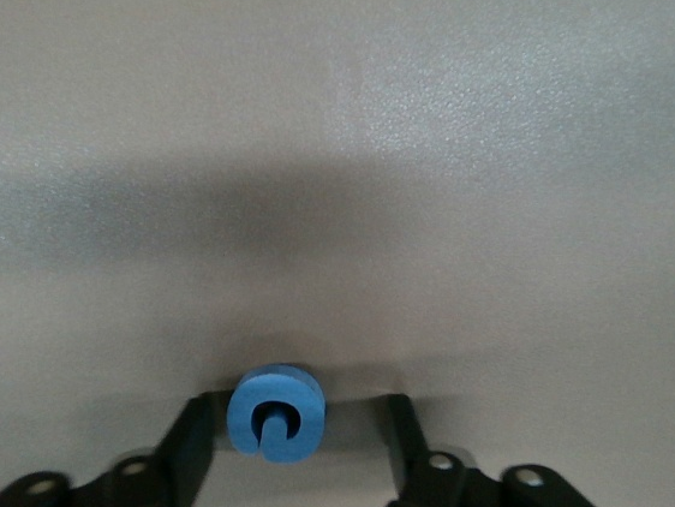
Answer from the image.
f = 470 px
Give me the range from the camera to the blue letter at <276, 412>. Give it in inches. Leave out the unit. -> 5.8
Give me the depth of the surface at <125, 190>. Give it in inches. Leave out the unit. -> 5.5
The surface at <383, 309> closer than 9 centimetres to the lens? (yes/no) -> no
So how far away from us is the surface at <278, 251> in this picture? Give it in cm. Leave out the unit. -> 14.3
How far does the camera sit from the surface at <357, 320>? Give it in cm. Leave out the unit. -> 14.7
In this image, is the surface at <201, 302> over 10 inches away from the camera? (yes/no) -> no
